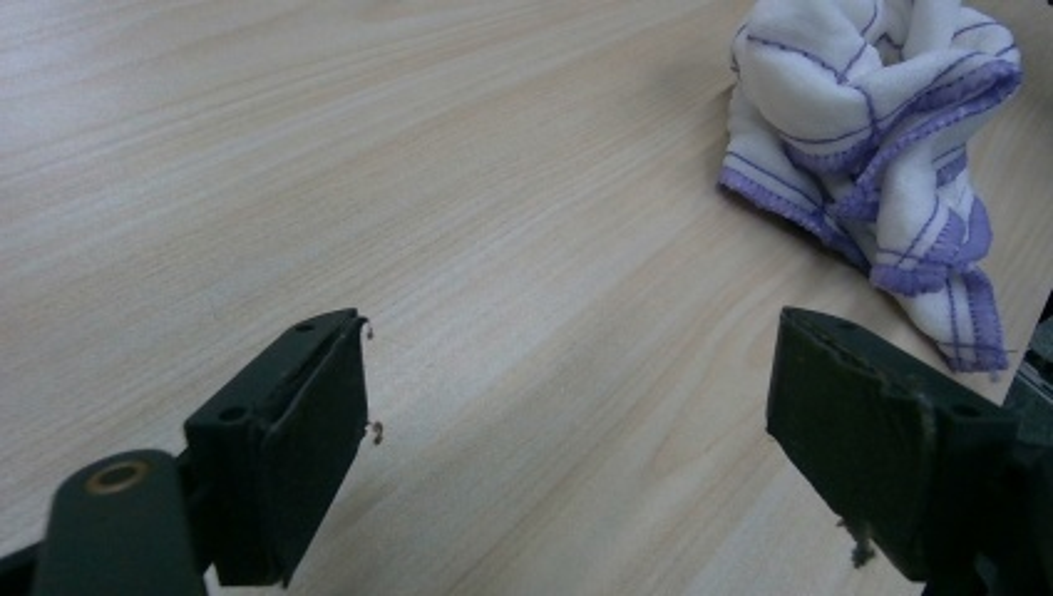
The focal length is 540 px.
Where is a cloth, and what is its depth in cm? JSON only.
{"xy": [875, 137], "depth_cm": 16.5}
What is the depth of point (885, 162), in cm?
16.3
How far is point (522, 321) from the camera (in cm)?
14.4
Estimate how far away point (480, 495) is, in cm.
11.8
